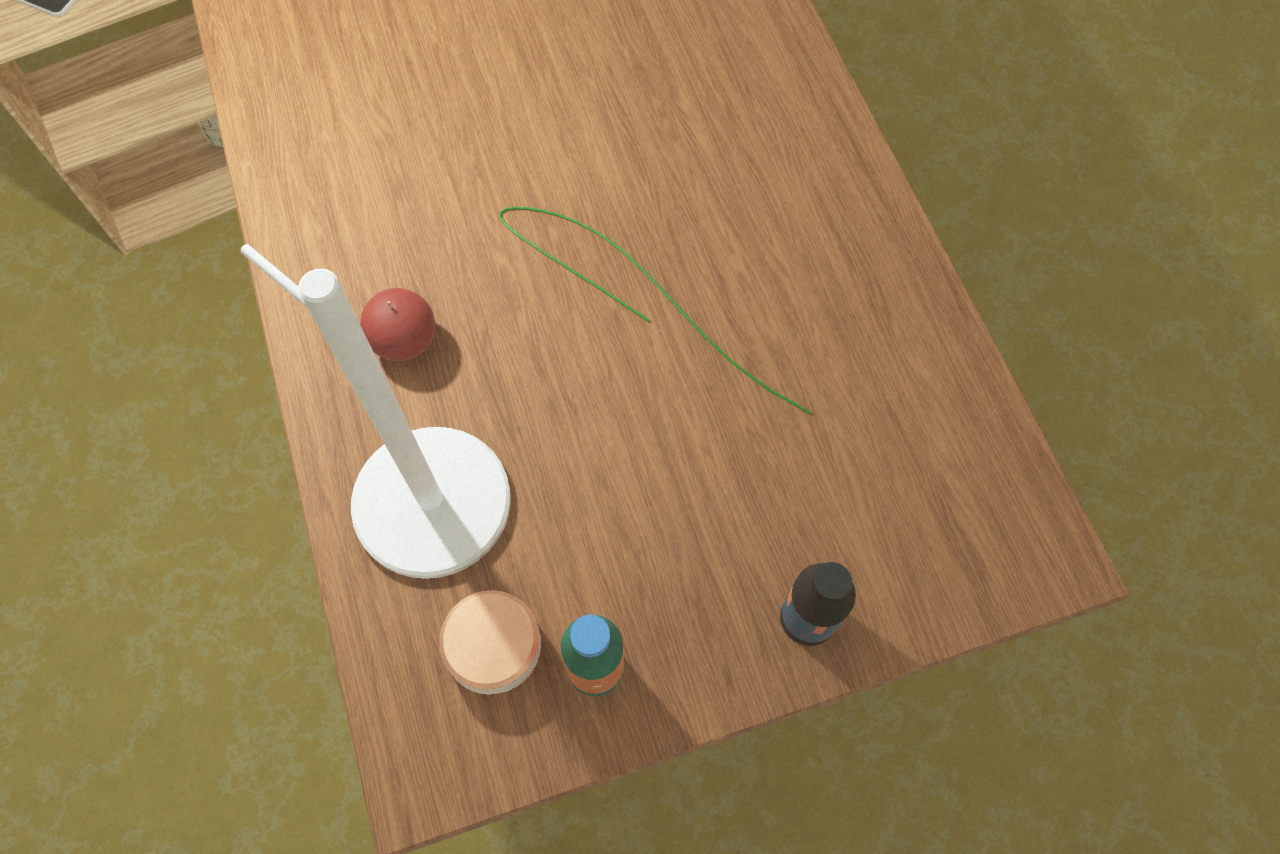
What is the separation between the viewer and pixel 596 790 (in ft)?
4.922

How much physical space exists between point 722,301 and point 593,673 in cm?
42.4

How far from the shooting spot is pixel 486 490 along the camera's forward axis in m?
0.960

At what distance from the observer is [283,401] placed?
1010mm

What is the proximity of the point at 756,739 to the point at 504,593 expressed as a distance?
762mm

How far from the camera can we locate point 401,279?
42.01 inches

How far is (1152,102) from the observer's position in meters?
2.020

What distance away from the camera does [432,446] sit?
97.7 cm

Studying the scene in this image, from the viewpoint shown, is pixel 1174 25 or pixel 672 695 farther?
pixel 1174 25

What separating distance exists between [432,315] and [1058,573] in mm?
635

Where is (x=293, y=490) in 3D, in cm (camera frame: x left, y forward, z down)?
(56.3, 168.3, 10.3)

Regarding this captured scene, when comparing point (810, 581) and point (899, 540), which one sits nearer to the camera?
point (810, 581)

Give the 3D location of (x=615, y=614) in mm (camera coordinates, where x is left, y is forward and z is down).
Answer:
(22, 928, 168)

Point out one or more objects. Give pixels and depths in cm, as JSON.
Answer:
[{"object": "bottle", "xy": [818, 603], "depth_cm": 82.7}]

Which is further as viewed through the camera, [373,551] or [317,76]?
[317,76]

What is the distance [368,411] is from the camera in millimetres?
756

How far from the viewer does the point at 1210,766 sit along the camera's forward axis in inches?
59.84

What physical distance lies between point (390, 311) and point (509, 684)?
0.364m
